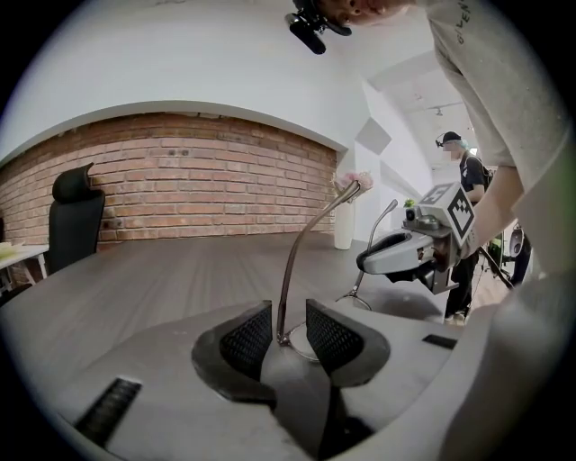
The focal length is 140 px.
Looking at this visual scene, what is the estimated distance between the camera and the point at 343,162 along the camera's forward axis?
3.317 ft

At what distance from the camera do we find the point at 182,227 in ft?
1.969

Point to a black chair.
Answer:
[71, 216]

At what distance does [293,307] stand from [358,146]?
3.994 feet

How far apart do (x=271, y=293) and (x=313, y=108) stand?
43.75 inches

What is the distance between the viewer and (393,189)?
67.30 inches

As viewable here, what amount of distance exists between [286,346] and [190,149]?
34.88 inches

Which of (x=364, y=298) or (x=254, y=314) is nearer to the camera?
(x=254, y=314)

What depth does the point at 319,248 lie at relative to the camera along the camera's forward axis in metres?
0.524

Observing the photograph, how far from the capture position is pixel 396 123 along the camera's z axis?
1162 millimetres

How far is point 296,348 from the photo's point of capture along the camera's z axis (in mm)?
125

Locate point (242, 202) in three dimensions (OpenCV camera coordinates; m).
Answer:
(-0.266, -0.169, 0.748)

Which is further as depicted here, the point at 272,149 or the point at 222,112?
the point at 272,149

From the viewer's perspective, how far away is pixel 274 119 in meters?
0.651

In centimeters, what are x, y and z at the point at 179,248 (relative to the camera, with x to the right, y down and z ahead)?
(-41.1, 6.2, 42.8)

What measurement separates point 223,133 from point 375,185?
123.2 centimetres

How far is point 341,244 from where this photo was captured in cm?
52.0
